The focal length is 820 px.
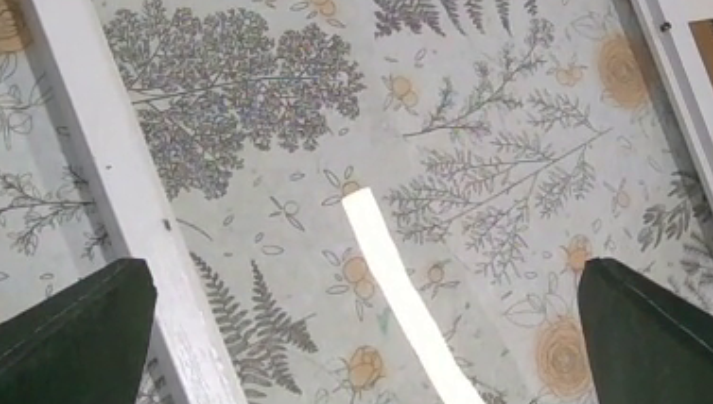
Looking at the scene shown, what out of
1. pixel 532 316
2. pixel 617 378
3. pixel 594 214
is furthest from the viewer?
pixel 594 214

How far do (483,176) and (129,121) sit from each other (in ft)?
0.597

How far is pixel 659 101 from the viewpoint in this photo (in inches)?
18.87

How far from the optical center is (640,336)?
11.6cm

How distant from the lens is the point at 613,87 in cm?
46.4

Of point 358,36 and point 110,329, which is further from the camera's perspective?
point 358,36

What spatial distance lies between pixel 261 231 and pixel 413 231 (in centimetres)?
7.6

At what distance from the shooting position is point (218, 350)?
1.056 ft

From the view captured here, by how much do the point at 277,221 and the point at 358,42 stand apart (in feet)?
0.324

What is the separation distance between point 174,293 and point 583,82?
0.264m

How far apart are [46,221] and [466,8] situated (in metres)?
0.235

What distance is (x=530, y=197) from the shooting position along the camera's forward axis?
42.7cm

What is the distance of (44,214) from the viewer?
323 millimetres

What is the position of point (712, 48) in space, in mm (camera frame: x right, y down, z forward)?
(225, -98, 503)

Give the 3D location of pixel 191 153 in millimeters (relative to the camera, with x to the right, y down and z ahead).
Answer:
(-70, -21, 352)

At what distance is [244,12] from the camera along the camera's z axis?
371 mm

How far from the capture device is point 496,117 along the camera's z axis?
42.5 centimetres

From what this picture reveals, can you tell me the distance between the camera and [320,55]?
38.5 cm

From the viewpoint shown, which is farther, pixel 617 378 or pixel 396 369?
pixel 396 369

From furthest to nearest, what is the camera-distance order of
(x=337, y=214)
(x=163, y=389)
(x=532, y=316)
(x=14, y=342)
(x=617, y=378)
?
(x=532, y=316), (x=337, y=214), (x=163, y=389), (x=617, y=378), (x=14, y=342)

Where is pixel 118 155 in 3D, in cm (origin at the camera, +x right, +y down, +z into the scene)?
(-9.1, -1.8, 31.4)

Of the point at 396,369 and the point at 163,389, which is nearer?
the point at 163,389

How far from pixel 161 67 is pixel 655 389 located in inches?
11.20
